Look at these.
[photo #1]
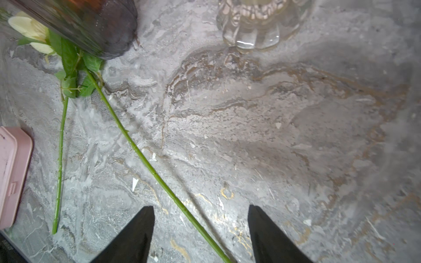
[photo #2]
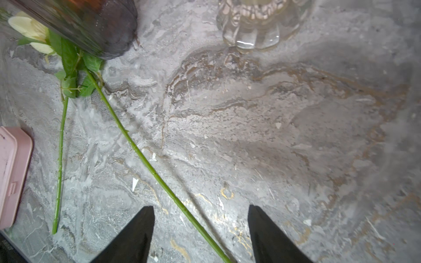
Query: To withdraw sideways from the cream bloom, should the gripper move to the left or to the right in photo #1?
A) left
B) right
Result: B) right
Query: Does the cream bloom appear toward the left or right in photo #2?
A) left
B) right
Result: A) left
